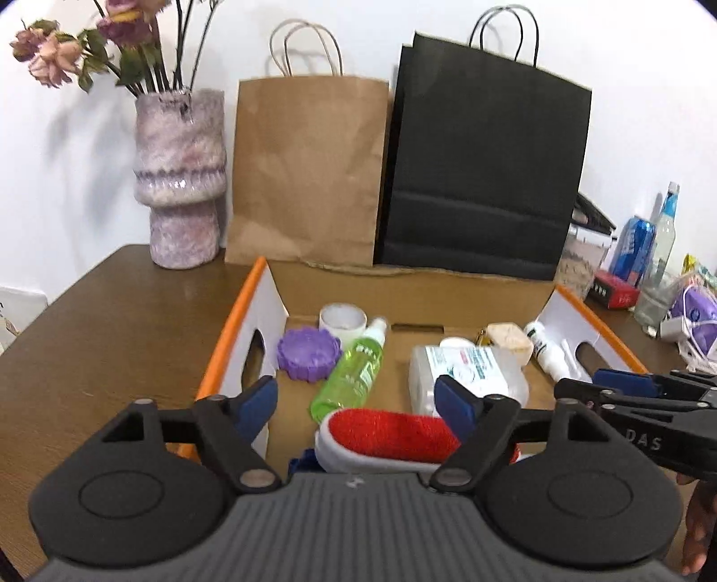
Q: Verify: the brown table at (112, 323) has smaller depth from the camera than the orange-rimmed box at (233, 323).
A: no
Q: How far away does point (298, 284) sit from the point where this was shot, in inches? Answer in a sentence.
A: The distance from the camera to point (298, 284) is 12.7 inches.
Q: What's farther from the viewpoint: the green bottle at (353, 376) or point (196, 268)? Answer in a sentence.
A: Between the green bottle at (353, 376) and point (196, 268), the more distant from the lens is point (196, 268).
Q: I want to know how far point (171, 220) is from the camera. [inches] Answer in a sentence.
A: From where the picture was taken, point (171, 220) is about 15.1 inches away.
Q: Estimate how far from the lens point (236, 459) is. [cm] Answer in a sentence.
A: Point (236, 459) lies at roughly 6.5 centimetres from the camera.
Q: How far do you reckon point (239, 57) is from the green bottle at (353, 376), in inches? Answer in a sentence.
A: The straight-line distance between point (239, 57) and the green bottle at (353, 376) is 18.1 inches.
